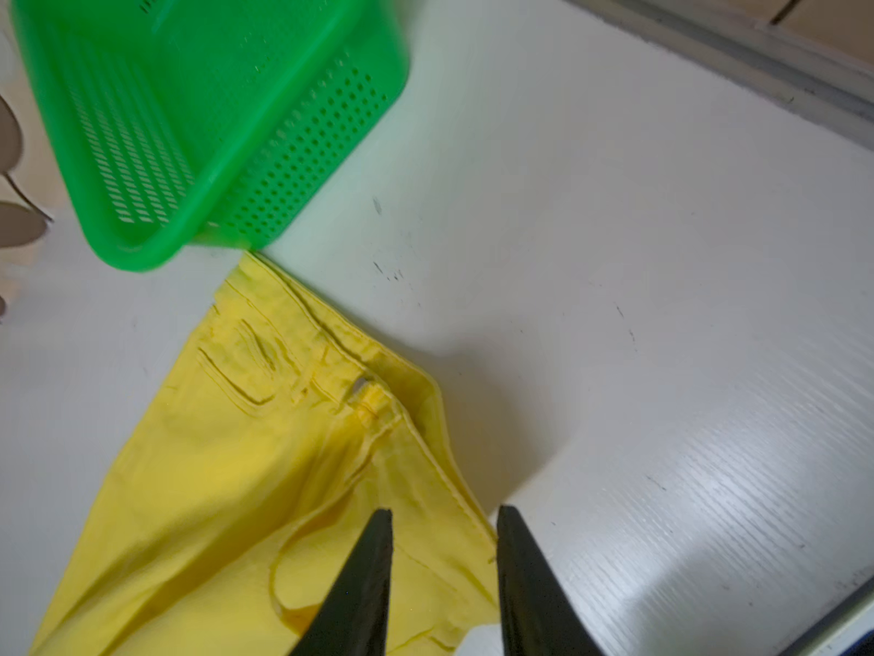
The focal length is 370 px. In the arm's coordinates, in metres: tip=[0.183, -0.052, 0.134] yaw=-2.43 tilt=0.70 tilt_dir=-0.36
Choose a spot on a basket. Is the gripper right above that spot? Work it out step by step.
Basket: at (207, 105)
Going straight down, the gripper lands at: (520, 442)
Error right in the image ≈ -0.283 m
Error up in the image ≈ 0.274 m
Image right, in the arm's axes = (cos(yaw), sin(yaw)) = (cos(-2.43), sin(-2.43)) = (-0.757, -0.653)
Image up, in the arm's axes = (-sin(yaw), cos(yaw)) = (0.653, -0.757)
Move = error right × image right + error up × image up = -0.283 × (-0.757, -0.653) + 0.274 × (0.653, -0.757) = (0.393, -0.023) m
Goal = tip + move = (0.183, -0.052) + (0.393, -0.023) = (0.576, -0.075) m
Length of the move = √(0.393² + (-0.023)²) = 0.394 m
Lined up (within 0.02 m)? 0.394 ≥ 0.02, so no
